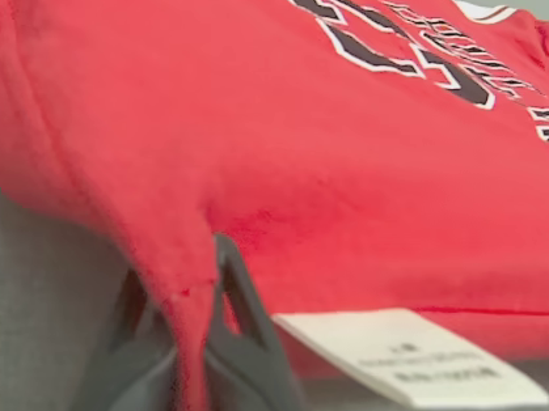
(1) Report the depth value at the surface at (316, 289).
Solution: 14.1 cm.
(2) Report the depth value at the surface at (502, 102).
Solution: 27.9 cm.
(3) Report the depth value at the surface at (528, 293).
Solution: 18.2 cm.
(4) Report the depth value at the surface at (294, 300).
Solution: 13.6 cm.
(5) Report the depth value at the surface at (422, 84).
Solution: 24.6 cm.
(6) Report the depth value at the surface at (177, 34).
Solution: 17.5 cm.
